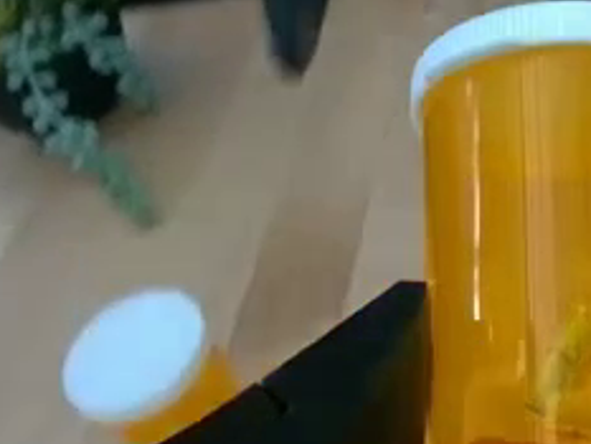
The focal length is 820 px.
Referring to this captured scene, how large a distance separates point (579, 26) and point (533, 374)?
0.04m

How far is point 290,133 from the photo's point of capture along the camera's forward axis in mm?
450

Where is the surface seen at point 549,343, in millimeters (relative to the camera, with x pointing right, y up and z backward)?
(29, -14, -93)

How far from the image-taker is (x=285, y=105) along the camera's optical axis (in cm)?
47.2

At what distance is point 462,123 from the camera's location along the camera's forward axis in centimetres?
10.4

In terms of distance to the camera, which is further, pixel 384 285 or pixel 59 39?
pixel 59 39

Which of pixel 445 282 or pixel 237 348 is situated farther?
pixel 237 348

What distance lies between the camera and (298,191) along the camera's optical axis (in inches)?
16.22

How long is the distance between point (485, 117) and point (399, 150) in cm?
31.0

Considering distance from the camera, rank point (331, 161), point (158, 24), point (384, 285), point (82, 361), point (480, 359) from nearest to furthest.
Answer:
point (480, 359), point (82, 361), point (384, 285), point (331, 161), point (158, 24)

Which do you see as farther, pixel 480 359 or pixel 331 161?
pixel 331 161

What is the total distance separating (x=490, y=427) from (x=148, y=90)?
44.6 cm

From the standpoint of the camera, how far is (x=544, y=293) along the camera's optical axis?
0.09 meters

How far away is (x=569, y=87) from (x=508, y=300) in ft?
0.09

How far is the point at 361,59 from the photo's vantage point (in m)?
0.48

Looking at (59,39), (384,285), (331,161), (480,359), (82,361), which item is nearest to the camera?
(480,359)

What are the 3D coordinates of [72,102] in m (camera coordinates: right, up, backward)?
(-0.117, 0.066, -0.478)

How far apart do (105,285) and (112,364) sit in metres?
0.14

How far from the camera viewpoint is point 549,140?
0.10 m

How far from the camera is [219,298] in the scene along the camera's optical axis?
0.38 metres

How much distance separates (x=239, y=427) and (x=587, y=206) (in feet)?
0.16

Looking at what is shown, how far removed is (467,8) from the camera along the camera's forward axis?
485 mm

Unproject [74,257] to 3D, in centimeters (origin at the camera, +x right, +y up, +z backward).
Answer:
(-10.3, -1.6, -43.2)
